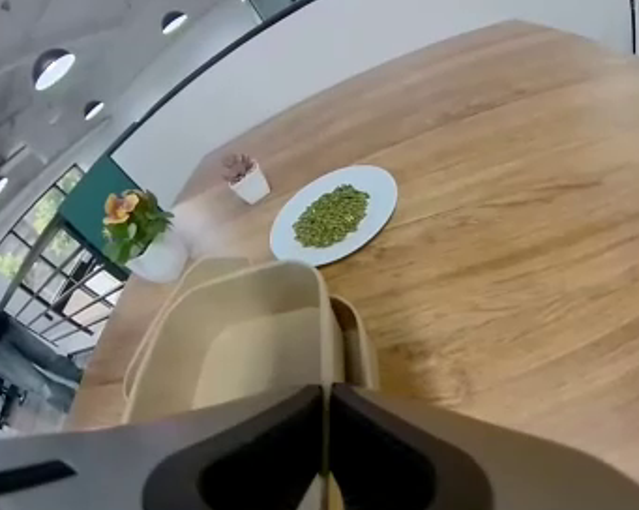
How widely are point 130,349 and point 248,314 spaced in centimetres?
30.5

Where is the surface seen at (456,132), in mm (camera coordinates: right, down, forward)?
(171, -155, 315)

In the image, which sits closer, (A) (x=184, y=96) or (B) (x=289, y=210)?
(B) (x=289, y=210)

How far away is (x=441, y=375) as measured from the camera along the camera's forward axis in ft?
0.53

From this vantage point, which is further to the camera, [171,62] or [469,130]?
[171,62]

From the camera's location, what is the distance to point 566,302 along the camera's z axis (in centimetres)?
14.4

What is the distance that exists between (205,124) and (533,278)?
3.076ft

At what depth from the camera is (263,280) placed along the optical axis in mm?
170

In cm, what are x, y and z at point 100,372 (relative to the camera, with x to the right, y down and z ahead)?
(-34.5, 18.5, 36.7)

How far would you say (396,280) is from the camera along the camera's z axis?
0.741ft

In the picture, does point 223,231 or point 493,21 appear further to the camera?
point 493,21

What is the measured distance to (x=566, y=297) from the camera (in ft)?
0.48

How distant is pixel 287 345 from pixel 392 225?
15.9 centimetres

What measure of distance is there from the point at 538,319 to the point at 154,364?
0.24 meters

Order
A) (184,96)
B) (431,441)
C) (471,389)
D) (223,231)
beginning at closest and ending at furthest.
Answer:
(431,441) < (471,389) < (223,231) < (184,96)

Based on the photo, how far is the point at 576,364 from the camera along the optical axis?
12.1cm

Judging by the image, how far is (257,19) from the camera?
437.8 centimetres

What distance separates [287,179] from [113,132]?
7.52 m

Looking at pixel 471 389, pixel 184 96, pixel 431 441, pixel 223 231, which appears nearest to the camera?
pixel 431 441

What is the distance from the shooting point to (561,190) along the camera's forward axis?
0.631ft

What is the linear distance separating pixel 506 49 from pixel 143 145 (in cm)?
109.1

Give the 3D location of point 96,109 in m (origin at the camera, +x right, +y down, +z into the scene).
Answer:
(-4.987, -3.171, 4.945)

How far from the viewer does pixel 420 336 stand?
0.609 feet
